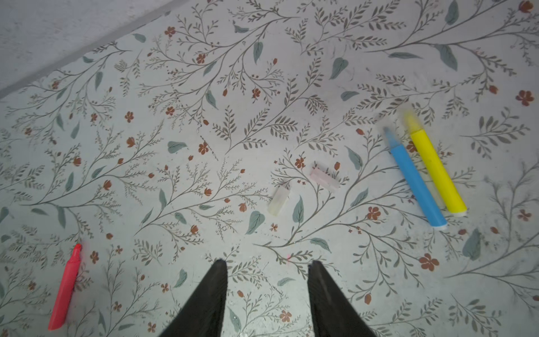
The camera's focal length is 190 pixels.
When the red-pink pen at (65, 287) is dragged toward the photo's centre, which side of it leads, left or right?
right
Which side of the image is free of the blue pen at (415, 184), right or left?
left
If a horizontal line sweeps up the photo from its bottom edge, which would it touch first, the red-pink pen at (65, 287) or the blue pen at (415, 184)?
the red-pink pen
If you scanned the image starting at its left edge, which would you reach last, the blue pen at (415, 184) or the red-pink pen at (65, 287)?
the blue pen
